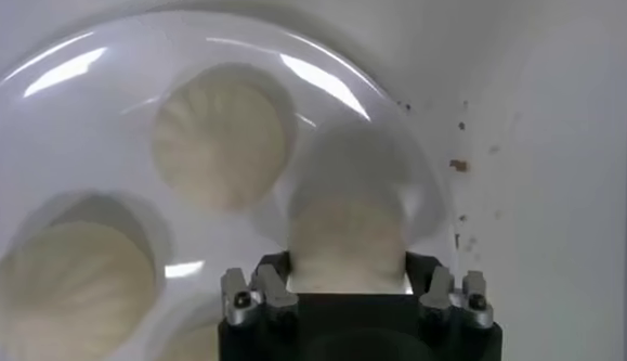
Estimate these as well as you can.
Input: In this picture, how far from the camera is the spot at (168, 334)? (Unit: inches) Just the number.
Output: 9.1
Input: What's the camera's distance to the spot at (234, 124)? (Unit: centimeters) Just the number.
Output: 22.6
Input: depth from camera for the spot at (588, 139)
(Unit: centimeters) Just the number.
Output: 26.6
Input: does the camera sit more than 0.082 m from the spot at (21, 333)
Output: Yep
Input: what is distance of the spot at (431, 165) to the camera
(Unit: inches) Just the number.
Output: 9.4
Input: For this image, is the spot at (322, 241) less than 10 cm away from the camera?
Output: Nope
